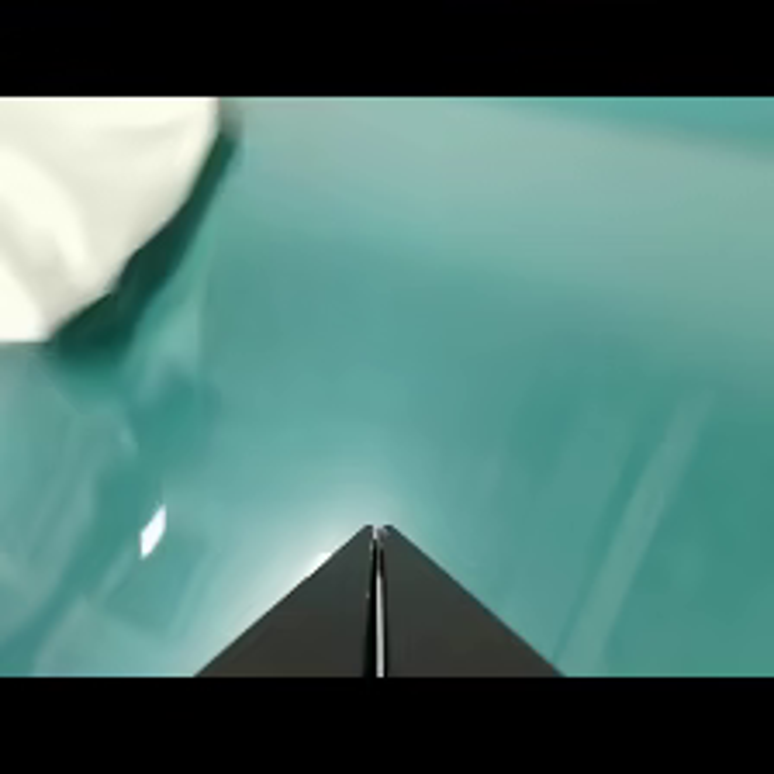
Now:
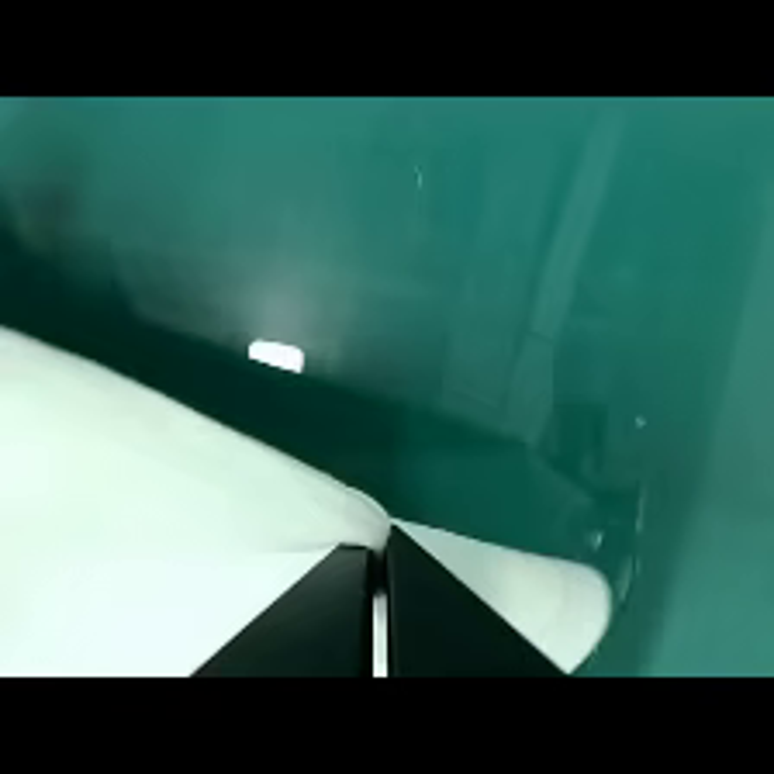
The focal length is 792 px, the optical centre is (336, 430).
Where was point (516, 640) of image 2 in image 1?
on the gripper
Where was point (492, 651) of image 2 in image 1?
on the gripper
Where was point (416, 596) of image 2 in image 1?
on the gripper
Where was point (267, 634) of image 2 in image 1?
on the gripper
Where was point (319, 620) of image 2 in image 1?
on the gripper
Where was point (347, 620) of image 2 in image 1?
on the gripper
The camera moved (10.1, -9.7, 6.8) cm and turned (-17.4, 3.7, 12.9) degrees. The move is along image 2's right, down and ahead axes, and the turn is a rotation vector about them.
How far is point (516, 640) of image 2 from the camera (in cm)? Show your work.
In image 1: it moves with the camera, so can't triangulate
Depth by eye ≈ 11.6 cm
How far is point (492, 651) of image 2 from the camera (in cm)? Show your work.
In image 1: it moves with the camera, so can't triangulate
Depth by eye ≈ 11.2 cm
